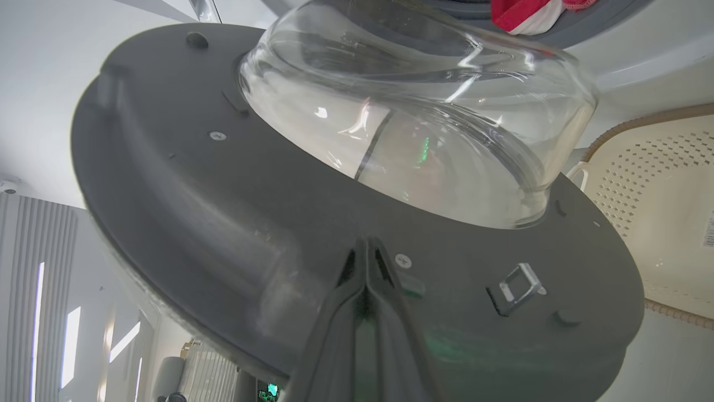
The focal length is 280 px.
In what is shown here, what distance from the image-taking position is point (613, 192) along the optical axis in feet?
1.218

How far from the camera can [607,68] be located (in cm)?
30.5

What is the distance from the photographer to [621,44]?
26.7 cm

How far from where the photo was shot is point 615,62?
0.291m

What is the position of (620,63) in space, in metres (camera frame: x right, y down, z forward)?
(0.300, -0.150, 0.290)

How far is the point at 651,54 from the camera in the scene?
10.30 inches

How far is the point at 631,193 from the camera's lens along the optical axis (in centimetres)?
36.7

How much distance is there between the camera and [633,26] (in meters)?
0.242

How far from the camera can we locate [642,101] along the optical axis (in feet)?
1.036

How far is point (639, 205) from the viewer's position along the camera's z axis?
0.368 metres

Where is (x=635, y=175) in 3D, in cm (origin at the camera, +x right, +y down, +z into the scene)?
(39.3, -3.0, 36.3)

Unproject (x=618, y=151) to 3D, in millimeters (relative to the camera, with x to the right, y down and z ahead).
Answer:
(368, -63, 365)
